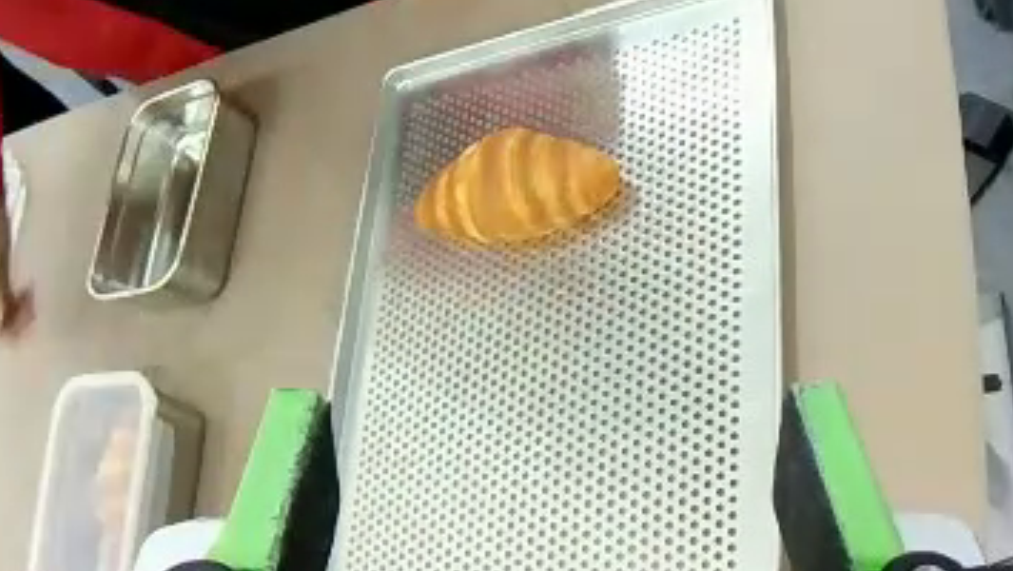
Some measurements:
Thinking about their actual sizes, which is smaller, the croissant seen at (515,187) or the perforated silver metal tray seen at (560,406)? the croissant
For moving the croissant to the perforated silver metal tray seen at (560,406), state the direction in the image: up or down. down
